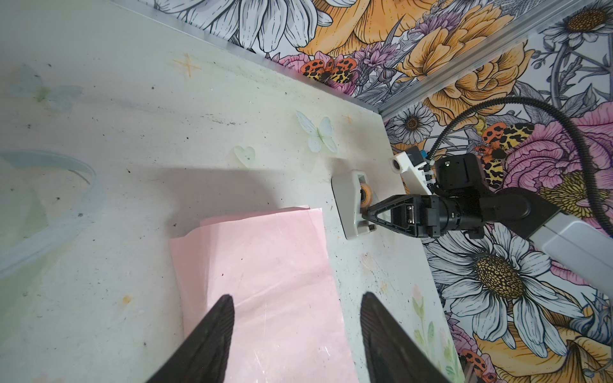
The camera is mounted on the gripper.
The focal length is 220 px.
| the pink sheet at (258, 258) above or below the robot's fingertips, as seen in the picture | Above. |
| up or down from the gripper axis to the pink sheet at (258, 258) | Down. |
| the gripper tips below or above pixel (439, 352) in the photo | Above. |
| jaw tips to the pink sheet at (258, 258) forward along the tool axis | 8 cm. |
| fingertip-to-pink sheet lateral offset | 3 cm left. |
